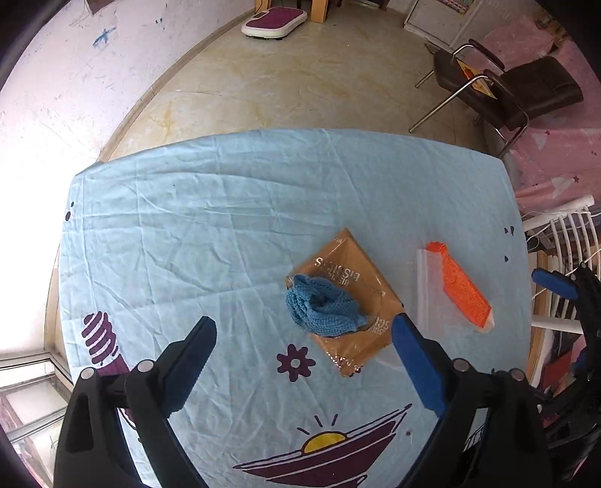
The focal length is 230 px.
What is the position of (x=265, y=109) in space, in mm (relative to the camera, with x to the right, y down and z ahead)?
(-193, -755, 1001)

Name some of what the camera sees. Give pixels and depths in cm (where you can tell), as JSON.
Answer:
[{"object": "purple scale", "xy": [274, 18]}, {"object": "white rack", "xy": [564, 240]}, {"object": "brown biscuit wrapper", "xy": [353, 262], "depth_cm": 15.6}, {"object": "crumpled blue cloth", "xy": [322, 304], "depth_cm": 13.2}, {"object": "dark chair", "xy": [506, 89]}, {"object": "orange packet", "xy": [464, 291], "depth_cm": 15.5}]

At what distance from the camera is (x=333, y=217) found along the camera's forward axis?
173mm

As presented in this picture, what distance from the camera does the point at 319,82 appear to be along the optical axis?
107.7 cm

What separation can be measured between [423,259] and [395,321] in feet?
0.318

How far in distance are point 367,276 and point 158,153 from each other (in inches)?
8.09

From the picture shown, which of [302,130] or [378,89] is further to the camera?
[378,89]

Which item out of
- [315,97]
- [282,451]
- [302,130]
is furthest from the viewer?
[315,97]

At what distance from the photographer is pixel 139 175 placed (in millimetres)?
160

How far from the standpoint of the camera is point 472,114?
1.185 m

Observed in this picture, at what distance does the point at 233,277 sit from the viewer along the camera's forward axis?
158 mm

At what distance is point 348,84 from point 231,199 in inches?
55.56

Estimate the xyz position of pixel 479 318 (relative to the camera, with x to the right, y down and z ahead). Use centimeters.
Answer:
(15.4, 5.4, 15.3)

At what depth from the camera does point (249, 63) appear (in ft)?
3.469

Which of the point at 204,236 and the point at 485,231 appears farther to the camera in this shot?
the point at 485,231

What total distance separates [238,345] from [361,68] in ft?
5.696

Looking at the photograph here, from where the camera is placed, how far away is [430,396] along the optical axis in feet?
0.213

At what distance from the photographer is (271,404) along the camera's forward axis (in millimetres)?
145
